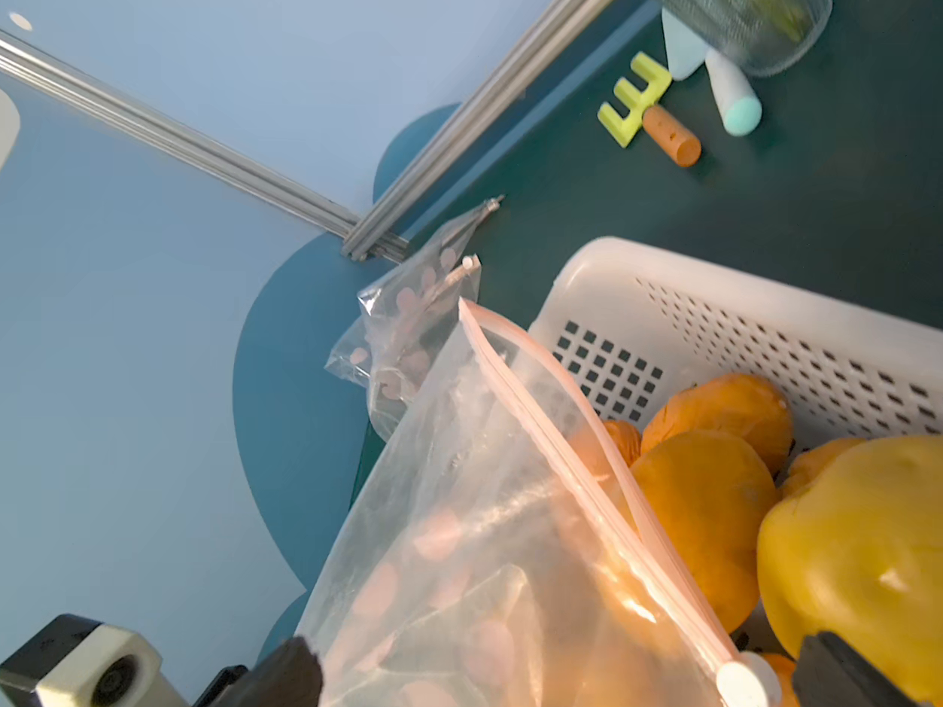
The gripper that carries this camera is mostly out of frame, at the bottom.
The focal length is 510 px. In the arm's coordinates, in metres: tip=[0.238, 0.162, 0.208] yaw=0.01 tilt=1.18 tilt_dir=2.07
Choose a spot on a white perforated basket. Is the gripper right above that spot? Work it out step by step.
White perforated basket: pixel (841, 312)
Going straight down, the gripper lands at: (725, 678)
Gap right in the image: about 0.039 m
Gap up in the image: about 0.105 m
Image right, in the arm's axes = (cos(yaw), sin(yaw)) = (cos(0.01), sin(0.01)) = (1.000, 0.010)
Image up, in the arm's axes = (-sin(yaw), cos(yaw)) = (-0.010, 1.000)
Move = gap right * image right + gap up * image up = 0.039 * (1.000, 0.010) + 0.105 * (-0.010, 1.000) = (0.038, 0.105) m
Goal = tip + move = (0.238, 0.162) + (0.038, 0.105) = (0.276, 0.267) m
Distance to move = sqrt(0.038^2 + 0.105^2) = 0.112 m
Lined up (within 0.02 m)? 0.112 >= 0.02, so no
